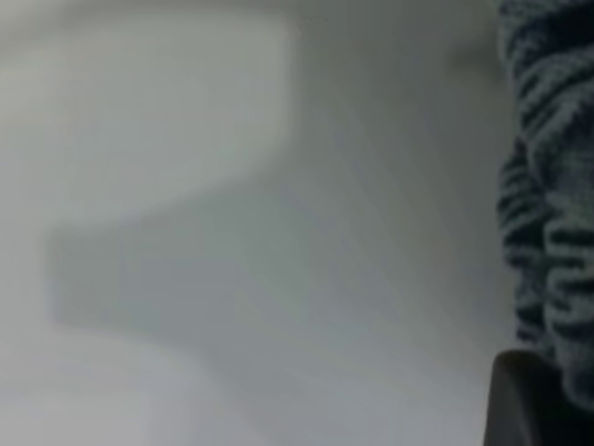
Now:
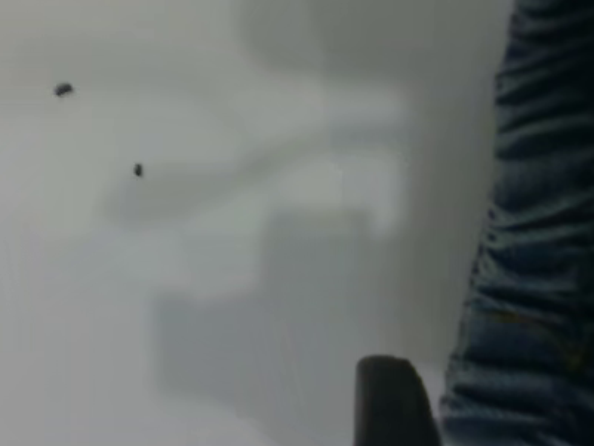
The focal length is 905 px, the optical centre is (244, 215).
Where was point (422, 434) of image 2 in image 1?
on the gripper
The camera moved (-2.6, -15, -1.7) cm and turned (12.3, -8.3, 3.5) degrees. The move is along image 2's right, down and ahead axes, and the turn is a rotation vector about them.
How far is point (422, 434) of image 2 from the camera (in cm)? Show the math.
Same point in image 1: it moves with the camera, so can't triangulate
Estimated depth ≈ 10.3 cm
